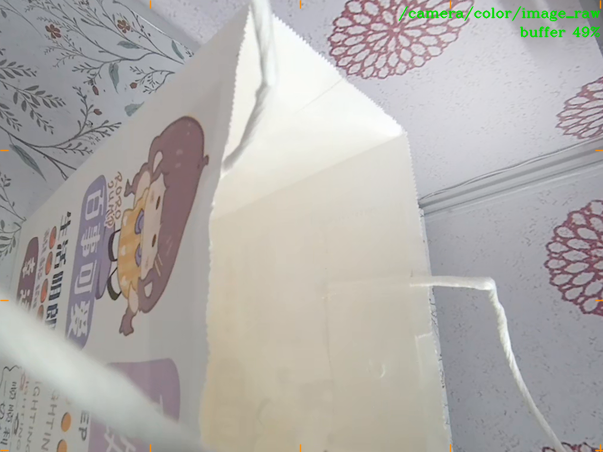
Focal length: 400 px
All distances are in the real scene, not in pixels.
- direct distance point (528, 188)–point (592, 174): 3 in
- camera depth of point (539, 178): 36 in
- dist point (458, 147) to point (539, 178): 6 in
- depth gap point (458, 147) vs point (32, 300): 26 in
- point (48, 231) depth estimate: 8 in
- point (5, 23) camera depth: 13 in
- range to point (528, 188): 37 in
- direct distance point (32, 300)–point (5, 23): 11 in
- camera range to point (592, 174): 35 in
